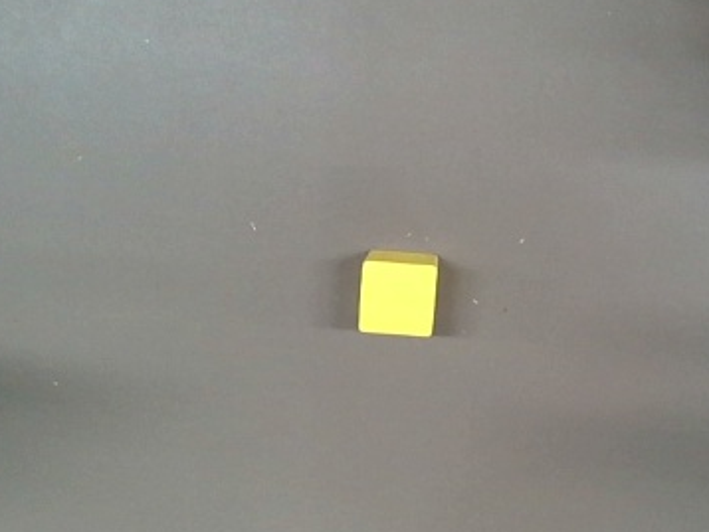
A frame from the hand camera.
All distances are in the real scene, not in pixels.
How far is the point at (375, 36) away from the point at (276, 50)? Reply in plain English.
The real-world distance between the point at (375, 36) and the point at (276, 50) is approximately 69 mm.
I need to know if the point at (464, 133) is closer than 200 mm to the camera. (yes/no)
no
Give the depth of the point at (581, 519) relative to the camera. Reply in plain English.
From where the picture was taken, the point at (581, 519) is about 574 mm away.
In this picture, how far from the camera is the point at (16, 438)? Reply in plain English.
The point at (16, 438) is at a depth of 617 mm.
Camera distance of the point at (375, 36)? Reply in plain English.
The image puts the point at (375, 36) at a depth of 530 mm.
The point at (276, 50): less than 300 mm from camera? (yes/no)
no
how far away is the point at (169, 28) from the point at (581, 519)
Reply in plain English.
Measured point to point, the point at (581, 519) and the point at (169, 28) are 470 mm apart.
